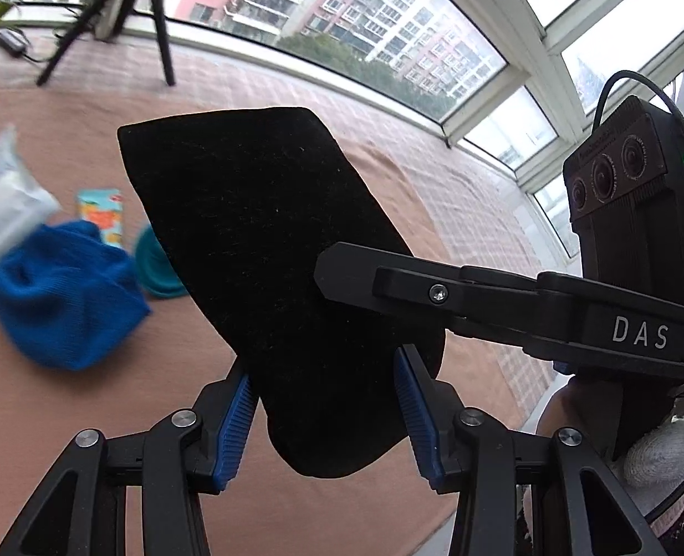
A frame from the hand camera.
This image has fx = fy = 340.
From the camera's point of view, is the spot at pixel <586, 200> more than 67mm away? yes
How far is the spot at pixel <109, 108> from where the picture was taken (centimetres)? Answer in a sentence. The spot at pixel <109, 108> sits 26.4cm from the camera.
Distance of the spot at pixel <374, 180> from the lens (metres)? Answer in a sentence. The spot at pixel <374, 180> appears at a camera distance of 0.503m.
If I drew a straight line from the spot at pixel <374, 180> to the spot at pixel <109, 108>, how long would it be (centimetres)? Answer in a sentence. From the spot at pixel <374, 180> to the spot at pixel <109, 108> it is 38.0cm.
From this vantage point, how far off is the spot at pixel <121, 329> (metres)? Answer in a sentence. In camera coordinates, the spot at pixel <121, 329> has a depth of 0.173m.
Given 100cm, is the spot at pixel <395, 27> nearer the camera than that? yes
